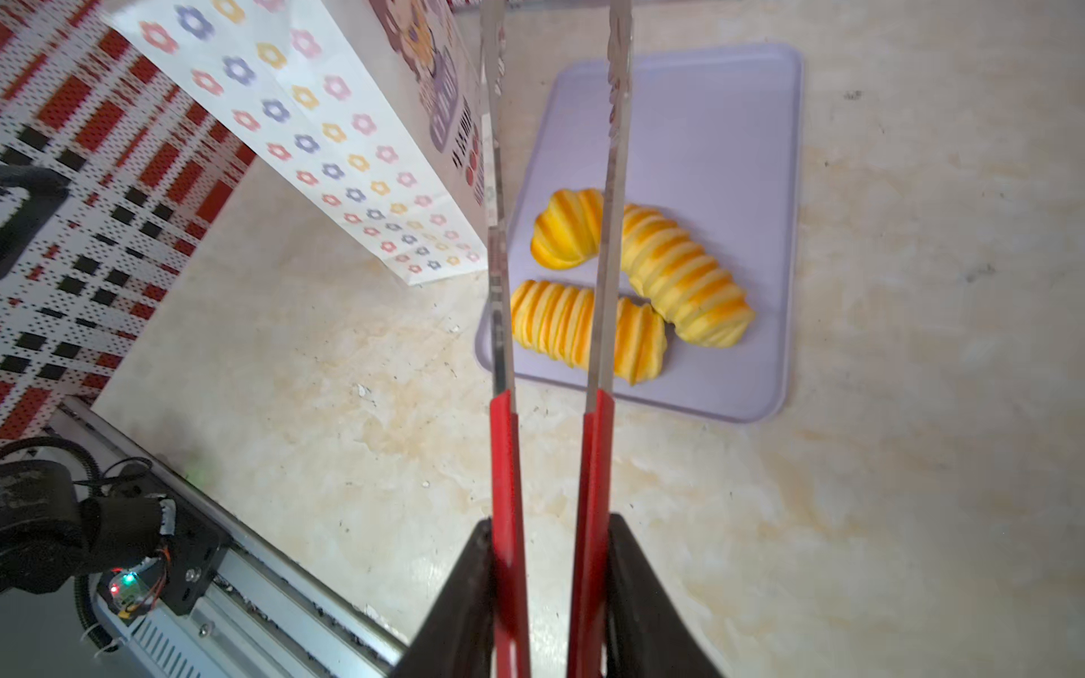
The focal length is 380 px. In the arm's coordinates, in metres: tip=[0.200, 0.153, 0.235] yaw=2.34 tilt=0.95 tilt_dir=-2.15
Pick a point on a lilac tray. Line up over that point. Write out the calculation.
Lilac tray: at (717, 102)
Spot straight below the gripper: (545, 548)
Offset right in the picture ≈ 0.129 m
Offset up in the picture ≈ 0.379 m
Picture right, in the arm's axes = (cos(yaw), sin(yaw)) = (cos(2.34), sin(2.34)) = (-0.696, 0.718)
Picture up, in the arm's axes = (-sin(yaw), cos(yaw)) = (-0.718, -0.696)
Move = offset right × picture right + offset up × picture up = 0.129 × (-0.696, 0.718) + 0.379 × (-0.718, -0.696) = (-0.362, -0.171) m
New position = tip + move = (0.200, 0.153) + (-0.362, -0.171) = (-0.162, -0.018) m
Length of the move = √((-0.362)² + (-0.171)²) = 0.400 m
Lined up to begin with (within 0.02 m)? 0.400 ≥ 0.02, so no
